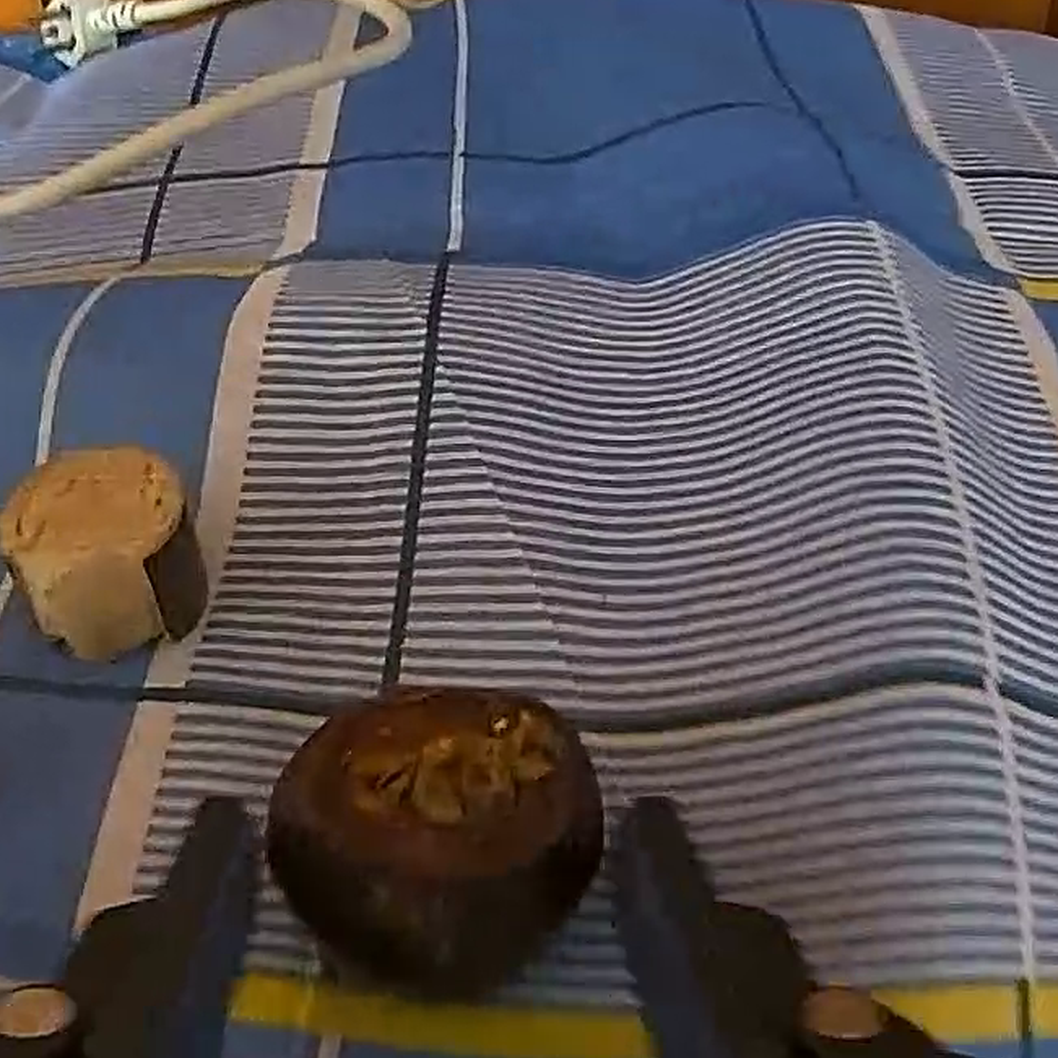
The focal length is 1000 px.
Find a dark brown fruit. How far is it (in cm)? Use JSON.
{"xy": [436, 836], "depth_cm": 11.6}
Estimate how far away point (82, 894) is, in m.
0.138
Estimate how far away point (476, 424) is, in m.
0.181
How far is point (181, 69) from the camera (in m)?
0.278
